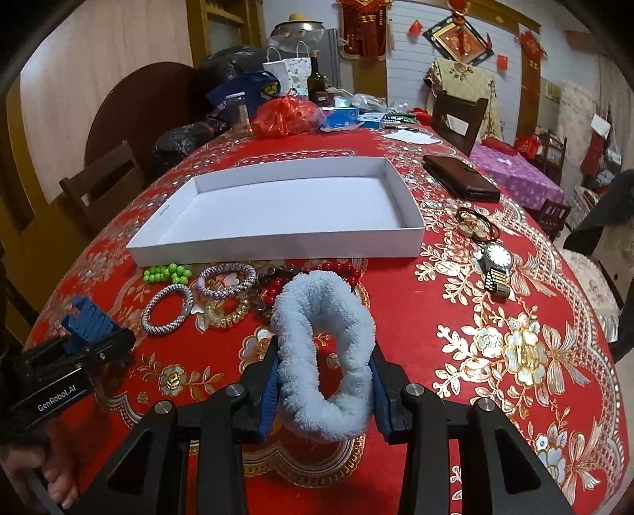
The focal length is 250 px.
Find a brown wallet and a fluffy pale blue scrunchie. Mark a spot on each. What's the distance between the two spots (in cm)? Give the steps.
Brown wallet: at (463, 181), depth ~ 30.8 cm
Fluffy pale blue scrunchie: at (316, 303), depth ~ 11.5 cm
Difference across the image ~ 27.8 cm
Depth difference = 30.8 - 11.5 = 19.3 cm
Straight-line distance = sqrt(difference across the image**2 + depth difference**2) = sqrt(27.8**2 + 19.3**2) = 33.8 cm
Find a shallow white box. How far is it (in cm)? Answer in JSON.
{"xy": [322, 206], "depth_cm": 30.1}
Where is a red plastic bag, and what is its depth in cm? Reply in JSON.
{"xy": [282, 117], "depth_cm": 62.6}
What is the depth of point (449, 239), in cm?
23.8
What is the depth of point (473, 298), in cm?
18.1
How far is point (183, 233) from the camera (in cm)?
29.5
